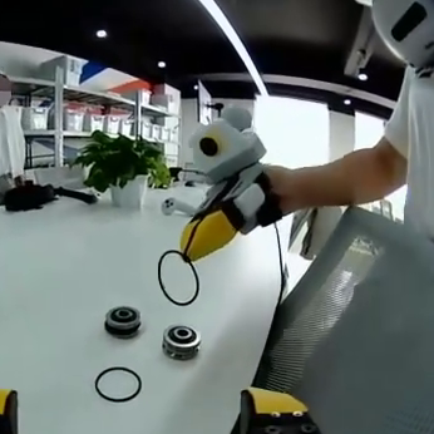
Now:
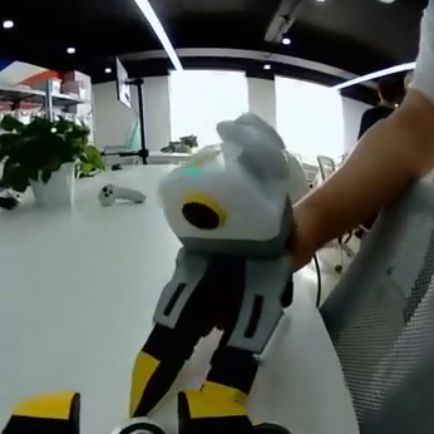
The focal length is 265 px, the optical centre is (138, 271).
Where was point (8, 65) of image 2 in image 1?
[100, 71]
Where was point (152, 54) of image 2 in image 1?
[238, 77]
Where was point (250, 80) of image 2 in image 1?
[332, 114]
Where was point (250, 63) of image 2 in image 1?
[331, 96]
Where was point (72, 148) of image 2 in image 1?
[146, 164]
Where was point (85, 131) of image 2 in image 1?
[160, 150]
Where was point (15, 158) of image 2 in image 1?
[100, 165]
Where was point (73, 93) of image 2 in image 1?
[161, 106]
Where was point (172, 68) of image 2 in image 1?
[258, 93]
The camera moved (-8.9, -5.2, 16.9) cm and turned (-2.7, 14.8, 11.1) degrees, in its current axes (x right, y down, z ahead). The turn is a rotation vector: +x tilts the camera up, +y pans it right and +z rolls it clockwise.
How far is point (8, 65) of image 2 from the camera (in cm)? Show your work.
Match in image 1: (100, 71)
Lens distortion: too large to triangulate
Estimated depth ~ 254.6 cm
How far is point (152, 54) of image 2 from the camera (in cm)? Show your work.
Match in image 1: (238, 77)
Lens distortion: too large to triangulate
Estimated depth ~ 375.0 cm
